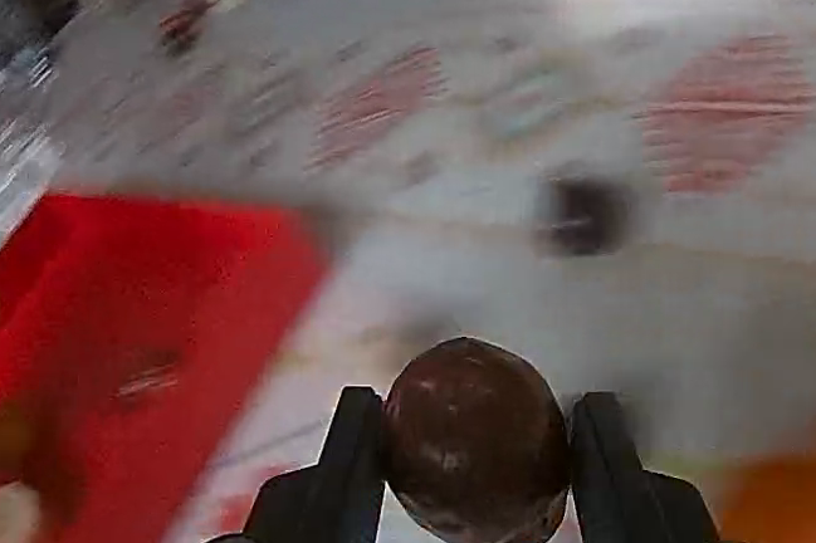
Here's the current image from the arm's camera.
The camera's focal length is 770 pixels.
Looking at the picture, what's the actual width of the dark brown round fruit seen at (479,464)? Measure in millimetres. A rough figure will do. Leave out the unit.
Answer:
34
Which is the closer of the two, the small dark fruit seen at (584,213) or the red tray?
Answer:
small dark fruit
